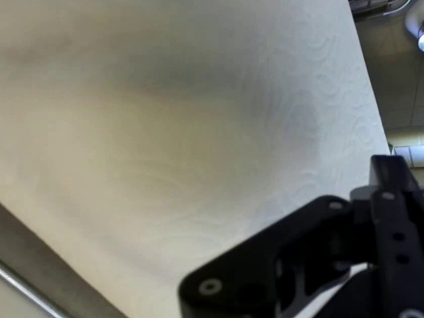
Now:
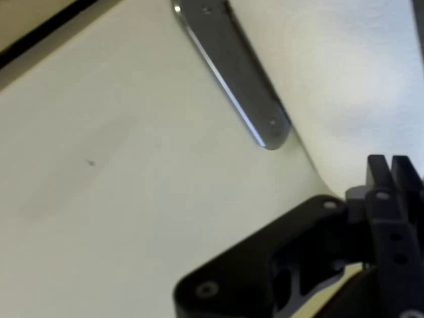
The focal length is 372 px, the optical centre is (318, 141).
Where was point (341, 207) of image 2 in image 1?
on the gripper
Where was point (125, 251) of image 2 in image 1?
out of view
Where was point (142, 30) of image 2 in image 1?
out of view
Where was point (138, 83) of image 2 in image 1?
out of view
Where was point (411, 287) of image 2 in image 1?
on the gripper
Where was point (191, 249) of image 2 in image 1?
out of view
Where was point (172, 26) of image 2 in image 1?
out of view
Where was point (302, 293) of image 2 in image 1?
on the gripper
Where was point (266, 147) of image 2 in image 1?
out of view
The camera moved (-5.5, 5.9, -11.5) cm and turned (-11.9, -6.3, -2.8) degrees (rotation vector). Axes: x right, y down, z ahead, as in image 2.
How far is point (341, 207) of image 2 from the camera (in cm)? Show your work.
Match in image 1: it moves with the camera, so can't triangulate
Depth: about 11.9 cm
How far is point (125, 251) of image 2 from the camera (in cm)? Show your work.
Match in image 1: out of view, so can't triangulate
Depth: about 24.8 cm
